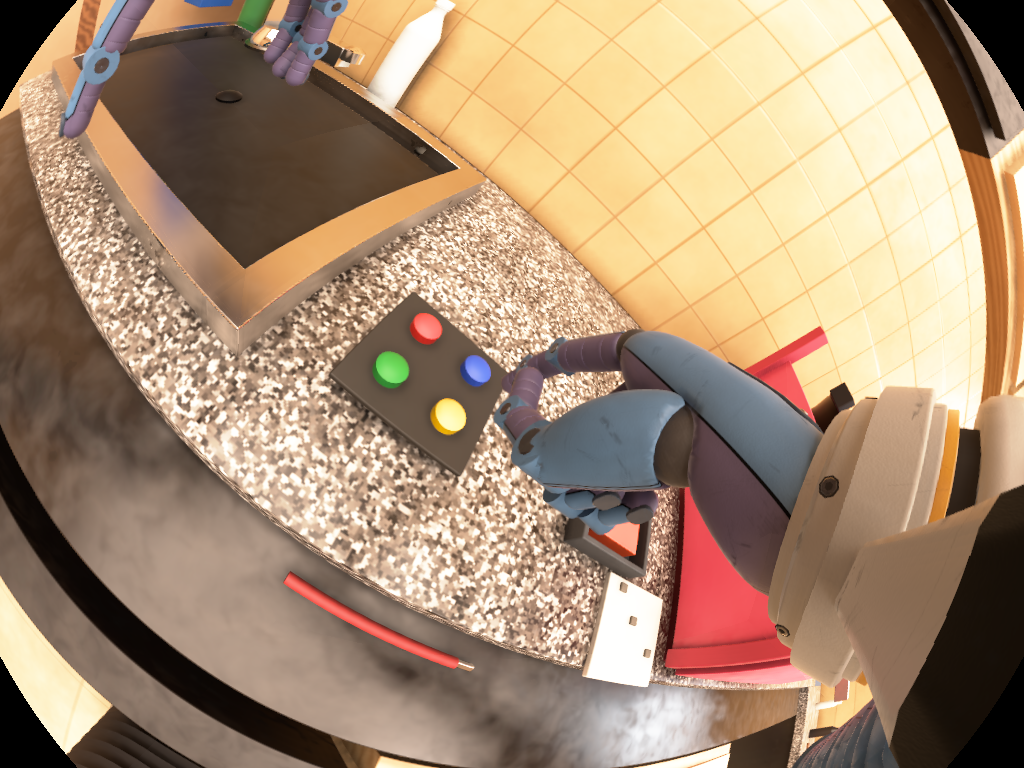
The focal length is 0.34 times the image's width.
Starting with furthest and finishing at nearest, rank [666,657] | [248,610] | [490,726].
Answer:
[666,657] > [490,726] > [248,610]

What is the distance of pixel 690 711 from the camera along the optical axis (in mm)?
363

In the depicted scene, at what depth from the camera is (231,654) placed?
13.7 centimetres

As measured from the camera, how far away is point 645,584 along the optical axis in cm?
36.6

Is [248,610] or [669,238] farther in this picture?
[669,238]

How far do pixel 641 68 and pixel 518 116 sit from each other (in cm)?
23.7

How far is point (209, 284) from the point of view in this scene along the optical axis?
17.2cm

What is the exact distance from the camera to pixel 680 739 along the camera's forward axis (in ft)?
1.05

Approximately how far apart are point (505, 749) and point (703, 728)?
499 millimetres

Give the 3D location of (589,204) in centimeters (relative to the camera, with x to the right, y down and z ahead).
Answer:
(14.4, -33.2, 57.9)

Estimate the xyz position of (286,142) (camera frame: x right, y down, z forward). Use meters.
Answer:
(-0.284, -0.304, 0.301)

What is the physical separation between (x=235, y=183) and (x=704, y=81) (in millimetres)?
676

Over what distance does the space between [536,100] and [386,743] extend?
861 mm

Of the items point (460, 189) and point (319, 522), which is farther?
point (460, 189)

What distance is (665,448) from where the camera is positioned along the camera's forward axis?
80mm

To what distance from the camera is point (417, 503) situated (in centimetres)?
24.9

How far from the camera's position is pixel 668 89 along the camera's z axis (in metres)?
0.39

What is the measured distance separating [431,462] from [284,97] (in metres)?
0.59

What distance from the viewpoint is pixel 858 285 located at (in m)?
0.45

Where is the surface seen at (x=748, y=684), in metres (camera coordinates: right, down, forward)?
(0.505, 0.641, 0.422)

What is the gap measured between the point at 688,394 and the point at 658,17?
26.06 inches

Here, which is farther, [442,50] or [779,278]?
[779,278]

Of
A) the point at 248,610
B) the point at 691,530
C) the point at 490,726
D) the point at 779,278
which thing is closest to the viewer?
the point at 248,610
